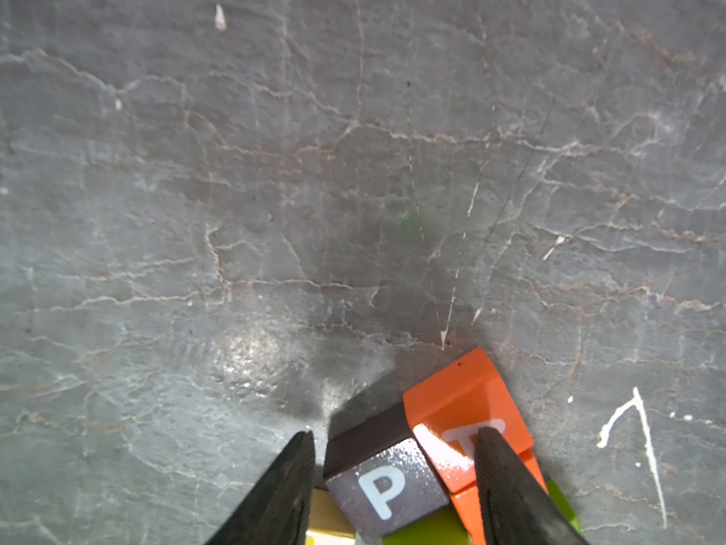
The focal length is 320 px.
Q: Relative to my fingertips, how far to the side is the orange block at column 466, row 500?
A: Just about 2.3 centimeters right.
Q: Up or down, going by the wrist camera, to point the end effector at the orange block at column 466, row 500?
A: The answer is down.
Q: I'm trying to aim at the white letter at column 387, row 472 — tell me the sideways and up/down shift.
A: Just 0.2 centimeters left and 0.6 centimeters down.
